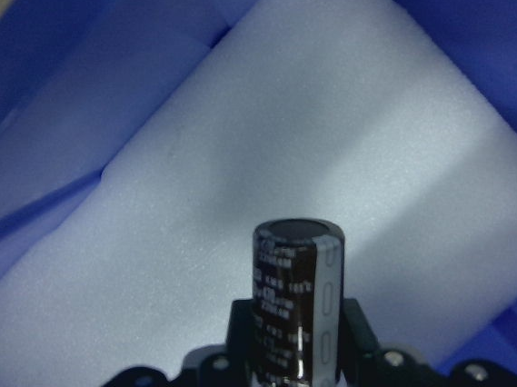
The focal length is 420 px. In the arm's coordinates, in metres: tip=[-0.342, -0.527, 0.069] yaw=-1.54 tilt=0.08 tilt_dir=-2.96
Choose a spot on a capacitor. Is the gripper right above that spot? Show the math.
Capacitor: pixel (298, 253)
Where the gripper would land: (294, 323)
Error right in the picture ≈ -0.001 m
Error up in the picture ≈ 0.039 m
Picture right, in the arm's axes = (cos(yaw), sin(yaw)) = (cos(-1.54), sin(-1.54)) = (0.031, -1.000)
Picture up, in the arm's axes = (-sin(yaw), cos(yaw)) = (1.000, 0.031)
Move = error right × picture right + error up × picture up = -0.001 × (0.031, -1.000) + 0.039 × (1.000, 0.031) = (0.039, 0.002) m
Target = tip + move = (-0.342, -0.527) + (0.039, 0.002) = (-0.303, -0.525) m
Length of the move = √(0.039² + 0.002²) = 0.039 m
Lined up (within 0.02 m)? 0.039 ≥ 0.02, so no
